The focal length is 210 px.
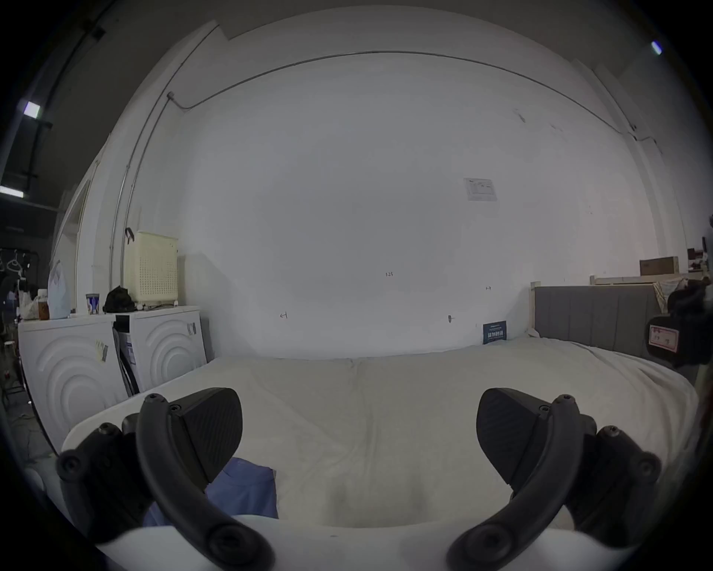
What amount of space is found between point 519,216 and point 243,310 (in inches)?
77.43

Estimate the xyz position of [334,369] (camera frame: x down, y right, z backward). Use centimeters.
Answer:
(39.6, -10.5, -95.8)

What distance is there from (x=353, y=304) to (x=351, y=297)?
0.037 m

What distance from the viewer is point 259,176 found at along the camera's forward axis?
1260 millimetres

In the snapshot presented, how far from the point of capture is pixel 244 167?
1.271 meters

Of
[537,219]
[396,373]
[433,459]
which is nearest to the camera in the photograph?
[433,459]

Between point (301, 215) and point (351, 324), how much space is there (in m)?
0.721

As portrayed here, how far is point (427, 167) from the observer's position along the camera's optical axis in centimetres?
117.2

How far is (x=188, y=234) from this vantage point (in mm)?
1313

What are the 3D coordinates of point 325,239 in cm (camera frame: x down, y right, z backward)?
(-27.4, -18.4, -121.7)

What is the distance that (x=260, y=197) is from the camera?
4.123 ft

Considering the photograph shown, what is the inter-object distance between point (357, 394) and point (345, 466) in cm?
35.0

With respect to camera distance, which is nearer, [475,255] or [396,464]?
[396,464]

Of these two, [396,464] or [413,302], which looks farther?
[413,302]

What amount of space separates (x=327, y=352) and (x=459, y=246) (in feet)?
3.291

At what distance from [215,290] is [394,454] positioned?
1455 mm

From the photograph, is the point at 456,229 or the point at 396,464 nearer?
the point at 396,464

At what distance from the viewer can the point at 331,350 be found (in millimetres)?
1197

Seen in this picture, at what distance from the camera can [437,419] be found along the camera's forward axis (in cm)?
48.5

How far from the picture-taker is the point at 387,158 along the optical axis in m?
1.191

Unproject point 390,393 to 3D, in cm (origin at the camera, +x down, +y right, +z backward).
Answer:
(37.8, 11.9, -68.1)

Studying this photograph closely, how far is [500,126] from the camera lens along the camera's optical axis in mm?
1121

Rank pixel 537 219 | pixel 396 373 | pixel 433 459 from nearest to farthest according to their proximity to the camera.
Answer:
pixel 433 459
pixel 396 373
pixel 537 219
